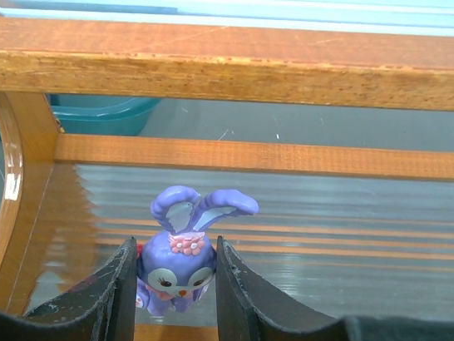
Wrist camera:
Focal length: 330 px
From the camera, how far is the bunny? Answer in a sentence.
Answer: Relative to the camera, the bunny sits at a depth of 5.1 in.
